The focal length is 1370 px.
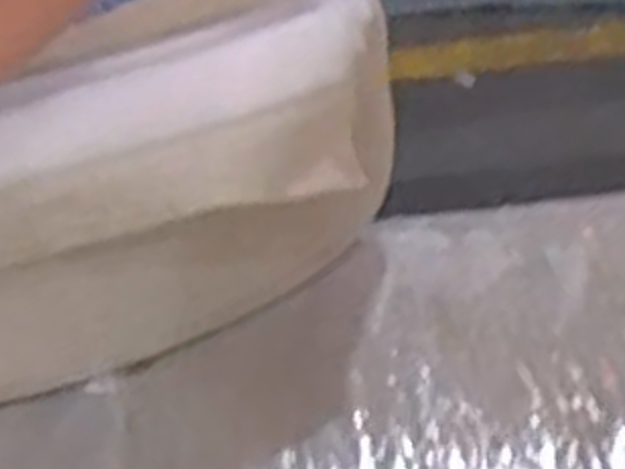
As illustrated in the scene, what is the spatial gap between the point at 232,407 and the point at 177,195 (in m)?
0.21

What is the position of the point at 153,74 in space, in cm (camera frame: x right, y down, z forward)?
(-10.0, -10.1, 85.4)

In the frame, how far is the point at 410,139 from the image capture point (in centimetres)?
241.7

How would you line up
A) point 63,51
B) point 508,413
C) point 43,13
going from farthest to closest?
point 508,413
point 63,51
point 43,13

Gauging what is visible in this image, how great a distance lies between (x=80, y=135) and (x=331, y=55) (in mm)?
178

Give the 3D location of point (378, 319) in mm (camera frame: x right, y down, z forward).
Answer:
(46, 60, 973)

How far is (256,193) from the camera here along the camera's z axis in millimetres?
870

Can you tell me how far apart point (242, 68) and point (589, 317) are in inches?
11.96

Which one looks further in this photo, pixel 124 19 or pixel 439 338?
pixel 439 338

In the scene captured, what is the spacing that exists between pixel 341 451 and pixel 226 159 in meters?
0.20

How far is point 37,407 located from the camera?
909 millimetres

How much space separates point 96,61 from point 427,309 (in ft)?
0.97

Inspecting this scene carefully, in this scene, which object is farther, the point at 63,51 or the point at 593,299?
the point at 593,299

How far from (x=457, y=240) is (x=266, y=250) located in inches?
6.62

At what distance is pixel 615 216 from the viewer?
1037 mm

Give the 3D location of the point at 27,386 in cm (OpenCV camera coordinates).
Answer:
(-18.9, 10.1, 90.4)

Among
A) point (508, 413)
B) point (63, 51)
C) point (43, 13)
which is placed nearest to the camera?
point (43, 13)

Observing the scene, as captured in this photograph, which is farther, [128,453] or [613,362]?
[613,362]

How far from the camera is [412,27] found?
258.8 centimetres

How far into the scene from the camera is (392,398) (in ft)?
3.02

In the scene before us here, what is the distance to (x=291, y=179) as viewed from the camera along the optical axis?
888 mm

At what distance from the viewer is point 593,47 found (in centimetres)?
259.0

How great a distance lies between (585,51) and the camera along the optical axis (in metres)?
2.58
